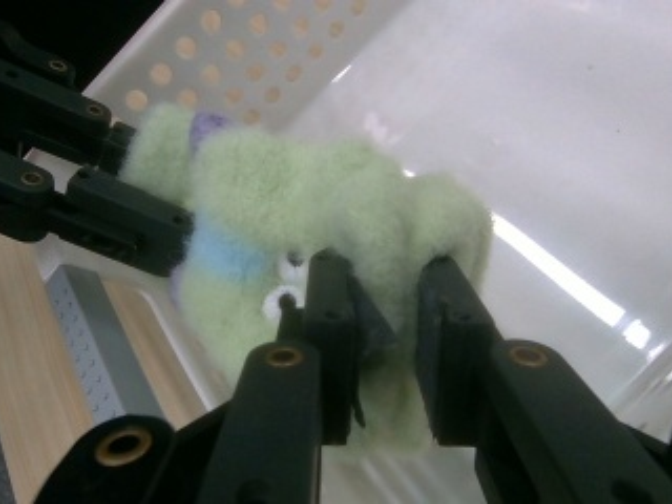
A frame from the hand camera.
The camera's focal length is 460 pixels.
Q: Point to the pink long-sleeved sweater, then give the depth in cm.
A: not in view
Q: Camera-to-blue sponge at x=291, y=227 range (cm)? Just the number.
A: no blue sponge in this image
Q: What's the depth of the basket at x=238, y=49 in this frame (cm)? Just the number.
A: 20
Q: How far is the fleece toy at x=311, y=198 from me, looking through this camera (cm)? Just the number.
A: 10
Q: What's the z-distance of the spot at pixel x=475, y=385 from the camera (cm)? Just the number.
A: 7
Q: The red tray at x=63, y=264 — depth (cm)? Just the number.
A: not in view
